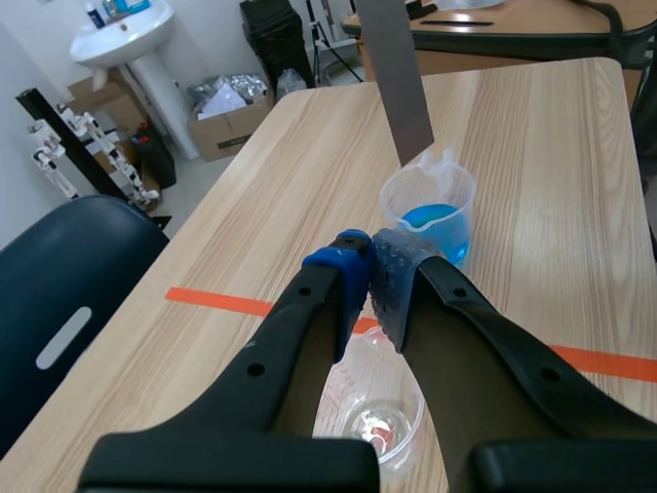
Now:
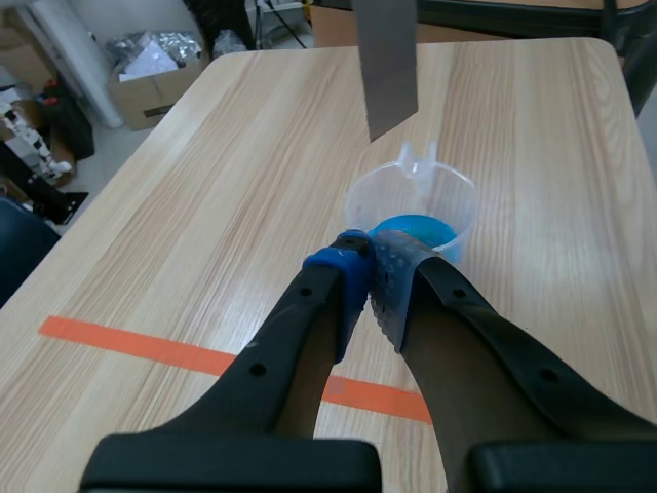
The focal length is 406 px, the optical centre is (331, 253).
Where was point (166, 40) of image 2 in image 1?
[237, 82]
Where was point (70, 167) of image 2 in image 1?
[157, 195]
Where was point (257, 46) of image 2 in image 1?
[315, 81]
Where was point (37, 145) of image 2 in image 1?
[132, 177]
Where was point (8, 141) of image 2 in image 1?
[111, 174]
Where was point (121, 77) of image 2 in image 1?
[199, 116]
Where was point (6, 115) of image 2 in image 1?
[110, 153]
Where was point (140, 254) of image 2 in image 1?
[232, 244]
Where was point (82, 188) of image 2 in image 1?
[166, 212]
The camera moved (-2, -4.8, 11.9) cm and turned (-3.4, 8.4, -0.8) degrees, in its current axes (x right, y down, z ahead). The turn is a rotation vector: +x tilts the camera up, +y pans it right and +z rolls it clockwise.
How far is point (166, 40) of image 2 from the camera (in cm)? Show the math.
In image 1: (237, 82)
Lens distortion: small
With the camera's turn undone = (237, 82) rotated by (3.4, -8.4, 0.8) degrees = (171, 42)
Shift in x = 171 - 166 = 5 px, too small to triangulate
Depth ≈ 198.1 cm
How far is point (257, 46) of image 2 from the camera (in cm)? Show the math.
In image 1: (315, 81)
Lens distortion: small
With the camera's turn undone = (315, 81) rotated by (3.4, -8.4, 0.8) degrees = (256, 48)
Shift in y = 48 - 46 = 2 px, too small to triangulate
Depth ≈ 219.1 cm
